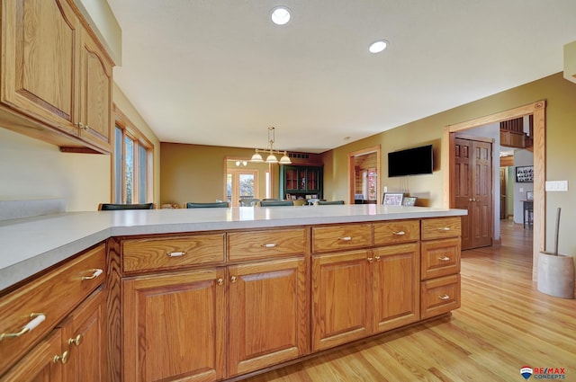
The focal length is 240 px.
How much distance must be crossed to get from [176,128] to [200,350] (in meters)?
4.53

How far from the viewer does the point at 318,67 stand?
250cm

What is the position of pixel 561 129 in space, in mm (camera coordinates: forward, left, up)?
(2621, -2961, 663)

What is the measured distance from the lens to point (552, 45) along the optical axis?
2.16 metres

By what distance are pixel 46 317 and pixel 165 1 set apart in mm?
1907

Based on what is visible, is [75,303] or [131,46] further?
[131,46]

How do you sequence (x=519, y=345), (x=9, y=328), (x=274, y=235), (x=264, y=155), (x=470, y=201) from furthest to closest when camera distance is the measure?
(x=264, y=155) > (x=470, y=201) > (x=519, y=345) > (x=274, y=235) > (x=9, y=328)

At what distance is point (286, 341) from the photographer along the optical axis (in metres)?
1.35

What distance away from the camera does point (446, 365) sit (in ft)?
4.83

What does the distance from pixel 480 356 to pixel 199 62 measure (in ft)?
10.6

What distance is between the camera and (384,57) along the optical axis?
2320mm

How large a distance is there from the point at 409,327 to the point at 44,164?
2.86 m

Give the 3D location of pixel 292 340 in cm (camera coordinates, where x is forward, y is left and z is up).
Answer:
(136, -2, -84)

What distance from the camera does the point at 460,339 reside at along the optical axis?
1.72 m

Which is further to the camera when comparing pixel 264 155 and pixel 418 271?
pixel 264 155

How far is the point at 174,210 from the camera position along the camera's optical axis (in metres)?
1.79

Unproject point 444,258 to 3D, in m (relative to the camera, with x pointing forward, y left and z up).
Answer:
(1.84, -1.19, -0.51)

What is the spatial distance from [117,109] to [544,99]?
493cm

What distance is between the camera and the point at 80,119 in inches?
53.7

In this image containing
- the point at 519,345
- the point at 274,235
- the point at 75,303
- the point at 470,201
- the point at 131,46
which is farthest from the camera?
the point at 470,201

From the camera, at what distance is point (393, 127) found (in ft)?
15.9

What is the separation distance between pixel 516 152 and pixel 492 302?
7803 millimetres
